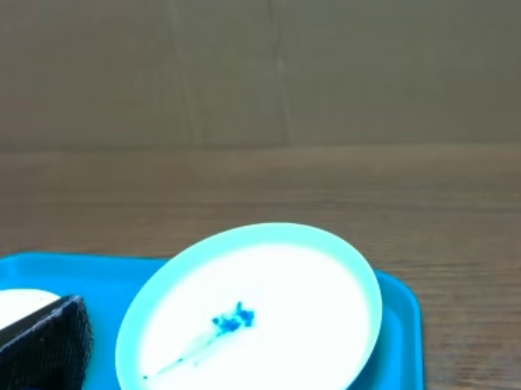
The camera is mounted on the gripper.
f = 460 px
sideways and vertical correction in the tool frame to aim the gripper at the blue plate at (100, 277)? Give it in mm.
192mm to the left, 206mm down
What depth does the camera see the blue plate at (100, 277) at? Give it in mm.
418mm
